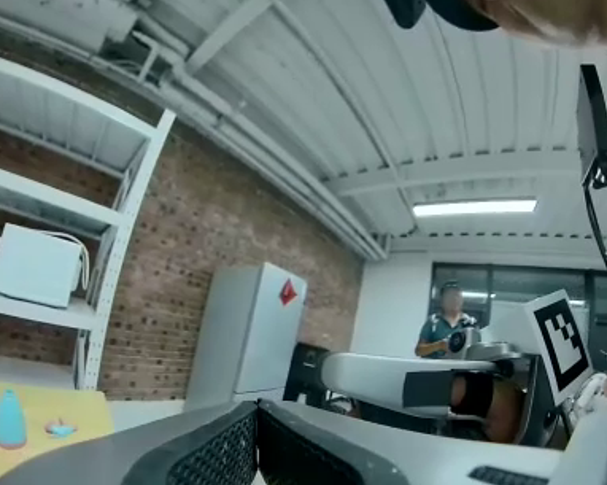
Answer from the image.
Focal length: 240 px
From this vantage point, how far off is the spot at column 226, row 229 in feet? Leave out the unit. 6.7
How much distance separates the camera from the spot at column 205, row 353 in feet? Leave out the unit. 5.0
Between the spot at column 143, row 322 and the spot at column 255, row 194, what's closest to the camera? spot at column 143, row 322
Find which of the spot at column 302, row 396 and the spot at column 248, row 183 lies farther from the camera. spot at column 248, row 183
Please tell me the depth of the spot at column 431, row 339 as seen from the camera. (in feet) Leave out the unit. 6.2
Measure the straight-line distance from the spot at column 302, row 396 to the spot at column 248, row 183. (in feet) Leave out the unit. 6.9
